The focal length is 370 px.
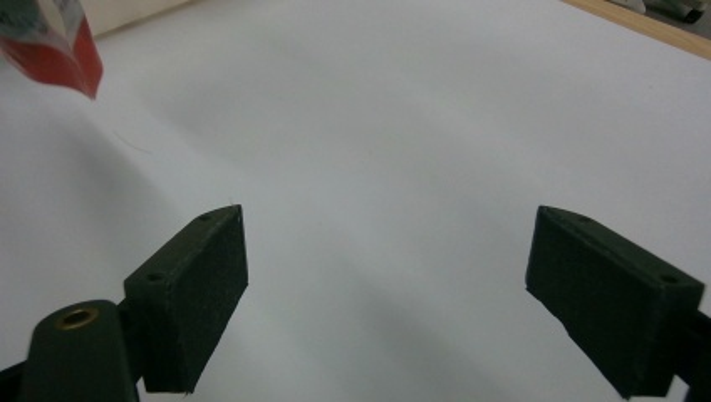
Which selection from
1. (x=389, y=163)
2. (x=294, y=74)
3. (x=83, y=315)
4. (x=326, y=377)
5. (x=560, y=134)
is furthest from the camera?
(x=294, y=74)

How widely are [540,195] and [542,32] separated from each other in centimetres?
17.0

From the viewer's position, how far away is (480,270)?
0.164 meters

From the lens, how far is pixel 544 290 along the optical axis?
0.093 meters

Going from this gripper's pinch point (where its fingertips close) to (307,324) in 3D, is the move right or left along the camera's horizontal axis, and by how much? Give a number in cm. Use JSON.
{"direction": "left", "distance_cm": 2.8}

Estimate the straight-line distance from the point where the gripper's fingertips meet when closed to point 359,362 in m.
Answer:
0.061

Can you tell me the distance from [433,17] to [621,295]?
0.276 meters

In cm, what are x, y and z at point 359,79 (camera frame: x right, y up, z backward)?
(0.3, 8.0, -24.0)

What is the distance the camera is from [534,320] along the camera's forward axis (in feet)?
0.498

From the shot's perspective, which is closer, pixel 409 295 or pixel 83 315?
pixel 83 315

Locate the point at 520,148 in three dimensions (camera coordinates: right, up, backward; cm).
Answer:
(9.6, 3.0, -21.1)

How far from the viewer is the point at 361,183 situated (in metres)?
0.189

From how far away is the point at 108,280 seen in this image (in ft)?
0.497

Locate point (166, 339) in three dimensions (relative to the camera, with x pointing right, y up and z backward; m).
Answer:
(-0.033, -0.025, -0.064)

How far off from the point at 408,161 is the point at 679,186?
0.151m

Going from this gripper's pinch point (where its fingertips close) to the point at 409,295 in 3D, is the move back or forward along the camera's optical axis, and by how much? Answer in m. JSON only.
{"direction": "forward", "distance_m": 0.043}

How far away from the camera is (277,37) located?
263 millimetres

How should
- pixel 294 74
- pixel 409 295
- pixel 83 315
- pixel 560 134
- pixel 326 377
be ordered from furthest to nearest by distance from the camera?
pixel 294 74 > pixel 560 134 > pixel 409 295 > pixel 326 377 > pixel 83 315

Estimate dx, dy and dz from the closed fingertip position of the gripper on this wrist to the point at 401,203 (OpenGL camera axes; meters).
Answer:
(0.015, 0.005, -0.070)

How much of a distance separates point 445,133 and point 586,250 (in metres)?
0.144

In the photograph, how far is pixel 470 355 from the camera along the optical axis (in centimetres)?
14.2

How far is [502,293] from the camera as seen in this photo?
0.158 metres

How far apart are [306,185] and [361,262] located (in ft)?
0.167

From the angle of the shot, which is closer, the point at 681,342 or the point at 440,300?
the point at 681,342

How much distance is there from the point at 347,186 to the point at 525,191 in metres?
0.094

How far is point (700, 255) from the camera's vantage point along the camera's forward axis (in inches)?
6.90

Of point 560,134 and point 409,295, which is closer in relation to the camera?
point 409,295
